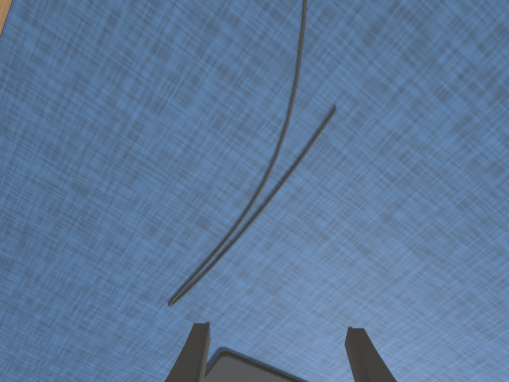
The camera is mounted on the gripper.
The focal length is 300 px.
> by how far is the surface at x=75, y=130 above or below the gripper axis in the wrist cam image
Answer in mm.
30 up
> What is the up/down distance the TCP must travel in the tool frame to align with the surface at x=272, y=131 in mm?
31 up
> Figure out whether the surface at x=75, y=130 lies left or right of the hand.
left
